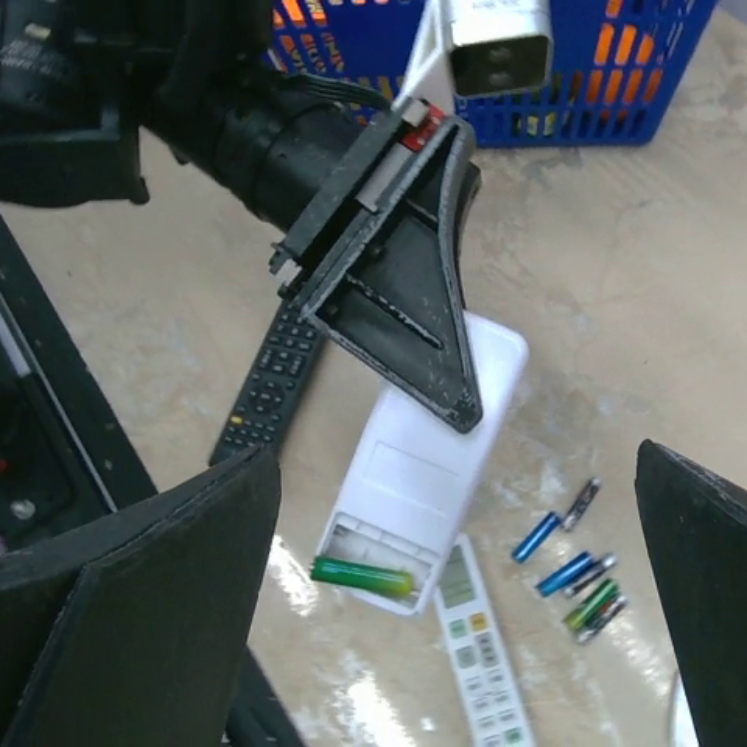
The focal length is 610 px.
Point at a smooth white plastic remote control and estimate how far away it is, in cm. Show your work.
Position in the image: (486, 680)
Edges: (450, 654), (502, 638)
Size in pixels = √((502 − 450)² + (654 − 638)²) = 54 px
Actual size ≈ 3.5 cm
Distance = focal length × actual size ÷ size in pixels = 610 × 3.5 ÷ 54 = 39.5 cm
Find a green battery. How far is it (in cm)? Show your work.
Position in the image: (385, 582)
Edges: (311, 567), (412, 587)
Size in pixels = √((412 − 311)² + (587 − 567)²) = 103 px
Actual size ≈ 4.3 cm
Distance = focal length × actual size ÷ size in pixels = 610 × 4.3 ÷ 103 = 25.5 cm
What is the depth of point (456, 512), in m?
0.26
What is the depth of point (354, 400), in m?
0.48
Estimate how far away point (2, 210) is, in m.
0.59
